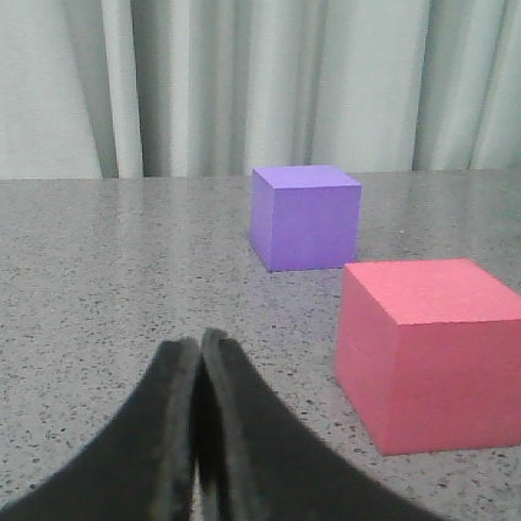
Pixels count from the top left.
Prompt: Suppose you drive the end effector forward by 22 centimetres. Would you still come up short of the pink-red cube located at 434,353? (Y/N)
Response: N.

Prompt: Verify: TCP axis passes within 5 centimetres of the purple cube located at 305,216. (Y/N)
Response: N.

Prompt: How much lateral travel brings the tool tip in line with the pink-red cube located at 434,353? Roughly is fine. Say it as you would aloud.
Response: Right: nine centimetres.

